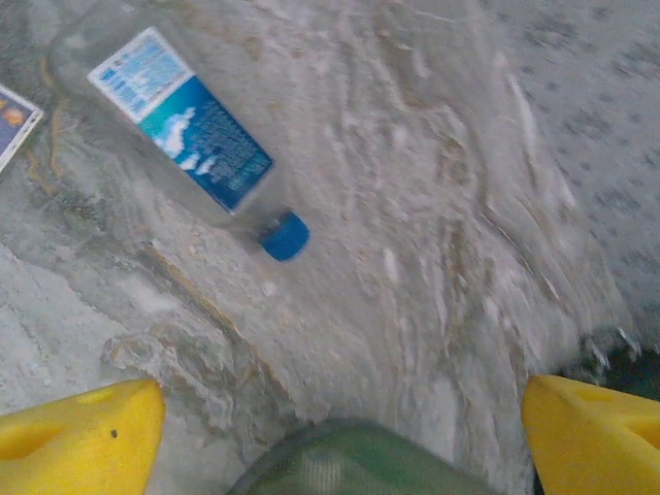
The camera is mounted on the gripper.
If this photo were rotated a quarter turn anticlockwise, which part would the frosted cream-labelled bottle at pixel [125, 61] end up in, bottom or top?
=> Bottom
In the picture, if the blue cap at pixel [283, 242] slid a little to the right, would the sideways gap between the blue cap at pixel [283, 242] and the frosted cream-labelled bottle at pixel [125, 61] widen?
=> Yes
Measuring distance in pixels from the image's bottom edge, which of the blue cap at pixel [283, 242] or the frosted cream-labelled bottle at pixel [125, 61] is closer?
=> The blue cap
